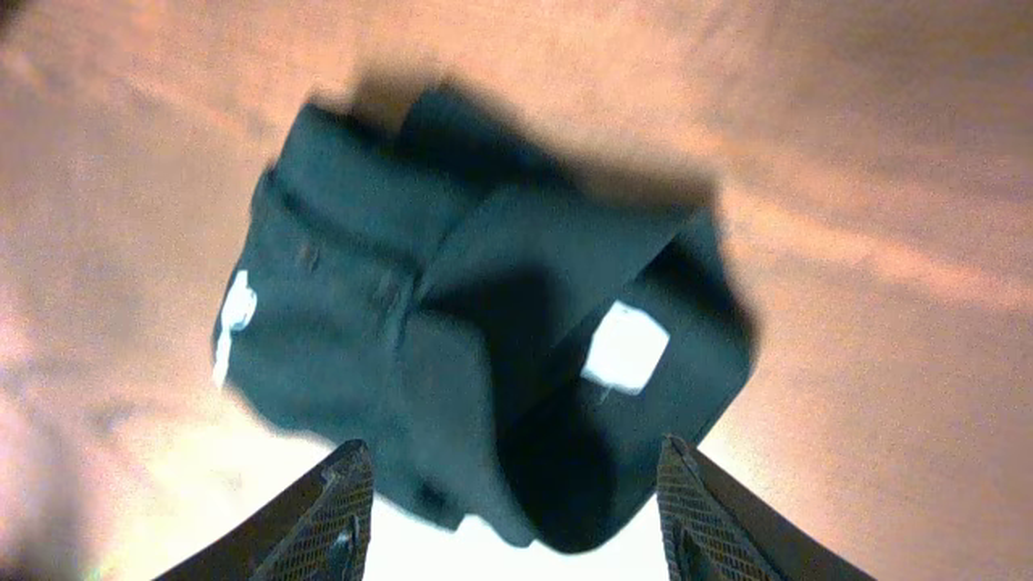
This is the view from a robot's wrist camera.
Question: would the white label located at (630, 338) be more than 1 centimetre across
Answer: Yep.

